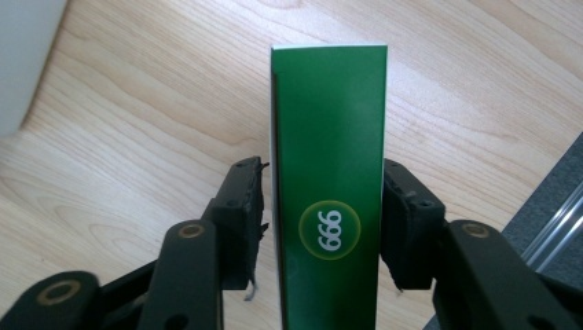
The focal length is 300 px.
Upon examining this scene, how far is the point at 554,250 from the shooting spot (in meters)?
0.949

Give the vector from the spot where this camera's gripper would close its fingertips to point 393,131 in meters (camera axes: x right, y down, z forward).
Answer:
(0.065, -0.030, 0.101)

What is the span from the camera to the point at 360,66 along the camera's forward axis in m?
0.074

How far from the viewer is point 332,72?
0.246ft

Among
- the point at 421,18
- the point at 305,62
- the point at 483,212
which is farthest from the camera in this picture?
the point at 483,212

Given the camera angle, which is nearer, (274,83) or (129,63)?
(274,83)

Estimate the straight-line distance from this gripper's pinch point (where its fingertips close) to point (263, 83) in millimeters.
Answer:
119

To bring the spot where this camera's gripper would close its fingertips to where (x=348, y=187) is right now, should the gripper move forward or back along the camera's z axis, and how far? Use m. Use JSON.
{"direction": "back", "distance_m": 0.030}

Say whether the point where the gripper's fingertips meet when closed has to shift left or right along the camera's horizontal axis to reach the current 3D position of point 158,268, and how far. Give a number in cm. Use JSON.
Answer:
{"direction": "left", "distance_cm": 3.5}

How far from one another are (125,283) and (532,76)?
0.851 feet

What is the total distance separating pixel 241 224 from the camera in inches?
2.94

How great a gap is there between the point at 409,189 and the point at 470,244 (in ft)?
0.070

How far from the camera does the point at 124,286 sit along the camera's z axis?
64 mm

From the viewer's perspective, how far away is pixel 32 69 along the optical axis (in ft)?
0.657

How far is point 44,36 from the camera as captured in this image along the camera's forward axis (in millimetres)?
195

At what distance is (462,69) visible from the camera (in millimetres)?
203

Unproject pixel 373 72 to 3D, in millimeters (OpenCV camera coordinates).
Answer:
(21, -23, 75)

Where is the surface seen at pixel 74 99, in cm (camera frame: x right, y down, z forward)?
(-15.7, -4.7, 21.5)

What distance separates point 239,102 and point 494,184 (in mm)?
195

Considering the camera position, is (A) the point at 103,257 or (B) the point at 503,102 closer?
(B) the point at 503,102

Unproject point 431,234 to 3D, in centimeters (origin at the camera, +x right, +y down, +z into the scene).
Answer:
(3.5, 1.8, 7.5)

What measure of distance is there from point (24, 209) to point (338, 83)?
279 mm

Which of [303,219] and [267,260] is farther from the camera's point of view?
[267,260]

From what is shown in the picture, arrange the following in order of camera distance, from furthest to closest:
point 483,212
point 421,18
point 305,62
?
point 483,212
point 421,18
point 305,62

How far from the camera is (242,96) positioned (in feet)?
0.694

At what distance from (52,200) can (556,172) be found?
3.824 feet

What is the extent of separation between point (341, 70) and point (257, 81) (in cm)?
14.3
